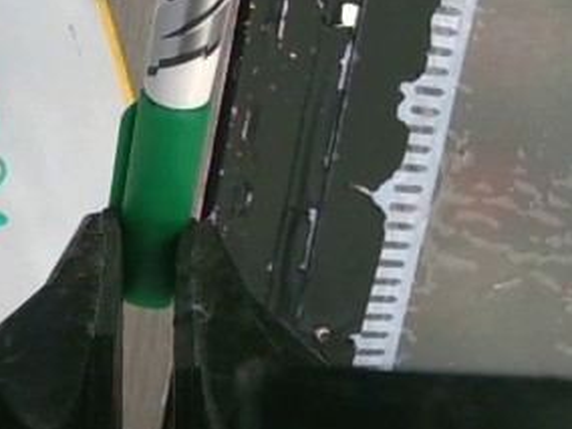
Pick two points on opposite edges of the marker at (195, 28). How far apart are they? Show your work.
Physical span ≈ 1.0 cm
Endpoints: (153, 20), (229, 35)
Span in pixels = √((229 − 153)² + (35 − 20)²) = 77 px
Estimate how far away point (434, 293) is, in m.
0.50
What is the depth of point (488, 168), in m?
0.49
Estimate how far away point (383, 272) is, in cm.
49.2
